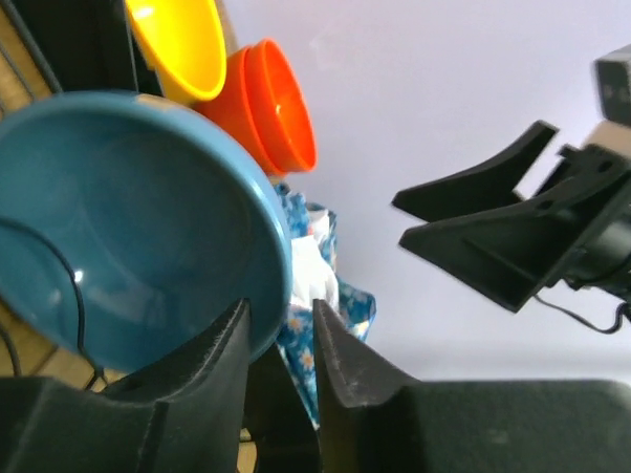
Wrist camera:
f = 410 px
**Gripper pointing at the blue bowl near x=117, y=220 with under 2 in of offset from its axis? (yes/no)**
No

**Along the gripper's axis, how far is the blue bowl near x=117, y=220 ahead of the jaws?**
3.4 cm

